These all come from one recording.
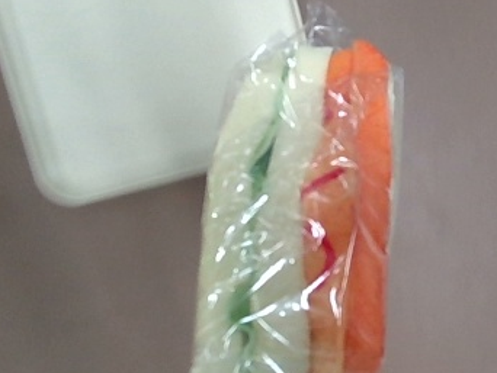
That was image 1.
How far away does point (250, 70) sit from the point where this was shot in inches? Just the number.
7.5
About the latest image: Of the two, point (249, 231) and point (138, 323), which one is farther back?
point (138, 323)
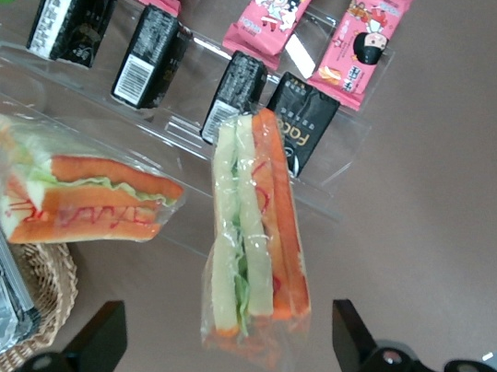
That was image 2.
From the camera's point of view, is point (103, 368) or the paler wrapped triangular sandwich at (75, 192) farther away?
paler wrapped triangular sandwich at (75, 192)
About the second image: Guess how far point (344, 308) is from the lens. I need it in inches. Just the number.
5.0
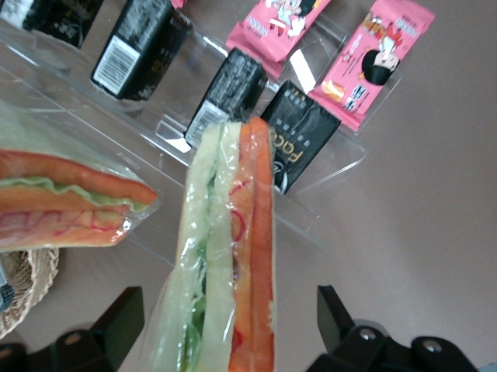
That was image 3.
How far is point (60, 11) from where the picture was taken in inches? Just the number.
8.1
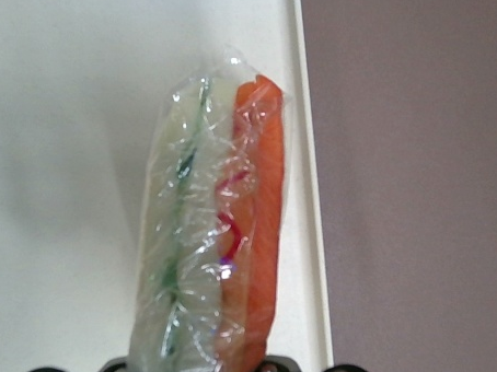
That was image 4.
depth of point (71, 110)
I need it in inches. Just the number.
8.4
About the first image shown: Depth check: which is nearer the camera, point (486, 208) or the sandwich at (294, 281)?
sandwich at (294, 281)
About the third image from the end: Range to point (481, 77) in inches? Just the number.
15.3
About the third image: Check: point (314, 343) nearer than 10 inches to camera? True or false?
false
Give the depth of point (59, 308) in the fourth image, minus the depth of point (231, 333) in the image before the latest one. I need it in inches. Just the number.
3.7
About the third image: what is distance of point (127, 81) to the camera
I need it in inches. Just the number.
7.9
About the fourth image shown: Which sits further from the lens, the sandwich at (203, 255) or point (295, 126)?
point (295, 126)
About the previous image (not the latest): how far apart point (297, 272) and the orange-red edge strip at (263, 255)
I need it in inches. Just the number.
9.8
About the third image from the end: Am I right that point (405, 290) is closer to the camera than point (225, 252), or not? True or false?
false
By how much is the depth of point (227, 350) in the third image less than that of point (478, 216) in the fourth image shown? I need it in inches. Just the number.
4.9
